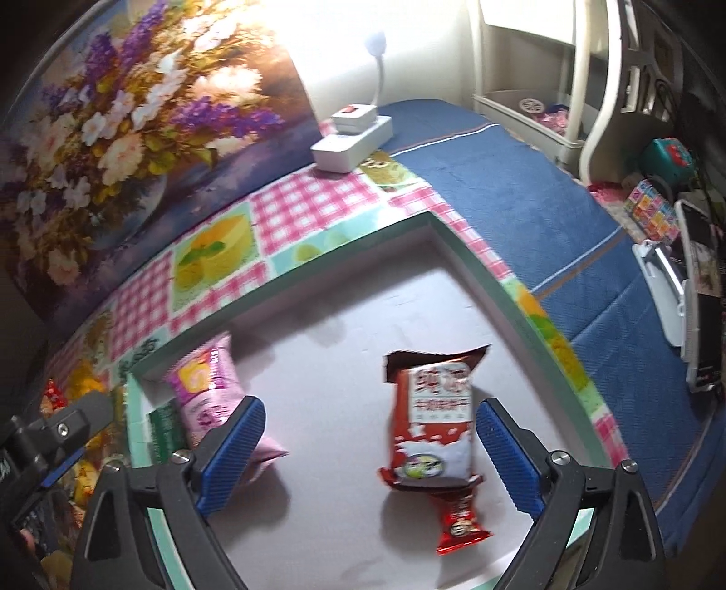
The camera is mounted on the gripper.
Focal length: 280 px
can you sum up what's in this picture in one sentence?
a gripper with blue pads is held over a shallow tray of snack packets on a table with a colourful patterned cover, with a floral picture behind it.
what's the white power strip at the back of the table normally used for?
plugging in electrical devices
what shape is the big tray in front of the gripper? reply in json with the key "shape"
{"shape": "rectangular"}
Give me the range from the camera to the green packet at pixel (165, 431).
roughly 147 mm
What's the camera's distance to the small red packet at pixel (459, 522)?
roughly 108 mm
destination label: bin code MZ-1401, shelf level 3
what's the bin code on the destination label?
MZ-1401
